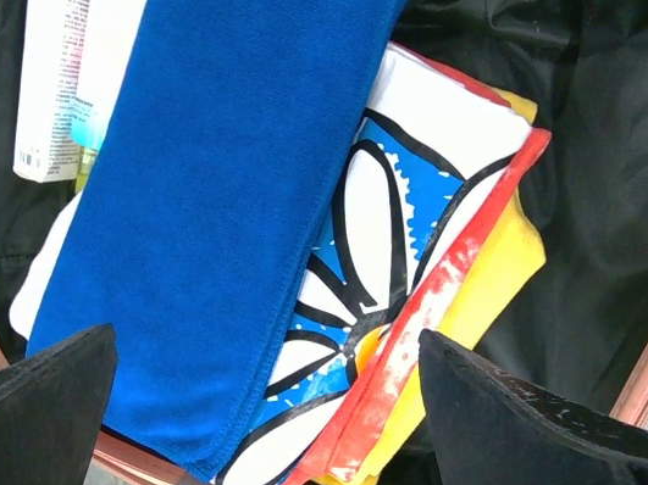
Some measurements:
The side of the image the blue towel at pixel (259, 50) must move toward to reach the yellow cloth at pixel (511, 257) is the right.
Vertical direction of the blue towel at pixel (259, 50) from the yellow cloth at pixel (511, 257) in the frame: up
